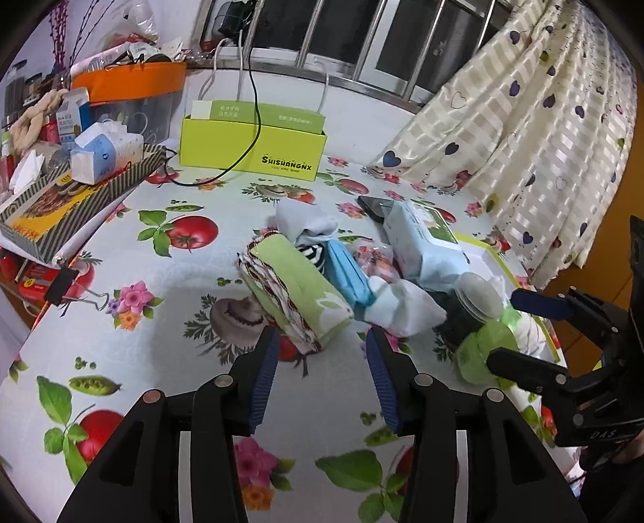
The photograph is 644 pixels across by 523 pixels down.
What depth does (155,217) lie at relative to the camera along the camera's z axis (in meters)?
0.256

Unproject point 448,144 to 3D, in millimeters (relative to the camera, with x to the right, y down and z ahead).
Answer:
(303, -283, 498)

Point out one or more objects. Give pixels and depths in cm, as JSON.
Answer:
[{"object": "white sock", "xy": [407, 310], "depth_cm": 19.5}, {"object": "folded green cloth", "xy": [298, 289], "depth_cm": 19.1}, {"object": "worktop", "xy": [168, 289], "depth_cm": 19.3}]

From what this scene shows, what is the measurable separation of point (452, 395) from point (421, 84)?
28.62 inches

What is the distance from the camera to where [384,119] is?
0.514 m

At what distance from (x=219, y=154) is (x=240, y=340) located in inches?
13.15

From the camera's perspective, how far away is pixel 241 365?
0.271 feet

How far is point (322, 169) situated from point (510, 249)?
1.447 feet

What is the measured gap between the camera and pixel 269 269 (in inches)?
7.61

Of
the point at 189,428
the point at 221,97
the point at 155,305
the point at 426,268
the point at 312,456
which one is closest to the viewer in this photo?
the point at 189,428

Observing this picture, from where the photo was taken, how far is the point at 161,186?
310 millimetres

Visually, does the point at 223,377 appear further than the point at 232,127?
No

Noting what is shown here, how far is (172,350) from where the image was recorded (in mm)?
155

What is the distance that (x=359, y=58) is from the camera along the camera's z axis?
0.425m

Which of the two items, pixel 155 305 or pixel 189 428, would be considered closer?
pixel 189 428

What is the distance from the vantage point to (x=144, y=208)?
0.262 m

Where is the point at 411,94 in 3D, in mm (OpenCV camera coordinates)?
(217, -408, 478)

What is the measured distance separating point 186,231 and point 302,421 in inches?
9.03
